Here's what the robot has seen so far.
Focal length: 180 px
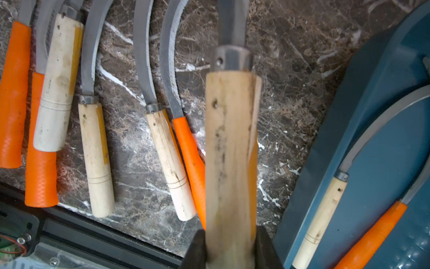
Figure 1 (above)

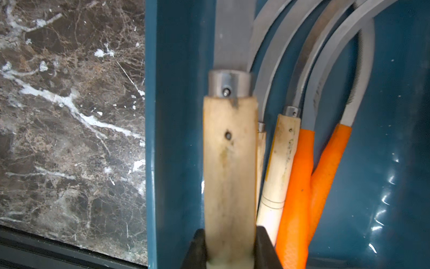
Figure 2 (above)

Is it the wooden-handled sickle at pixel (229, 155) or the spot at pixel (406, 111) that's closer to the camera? wooden-handled sickle at pixel (229, 155)
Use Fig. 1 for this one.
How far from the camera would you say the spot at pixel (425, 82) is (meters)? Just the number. 0.185
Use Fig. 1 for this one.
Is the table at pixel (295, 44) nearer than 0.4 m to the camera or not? yes
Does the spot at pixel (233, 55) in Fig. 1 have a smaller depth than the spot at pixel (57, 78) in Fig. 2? yes
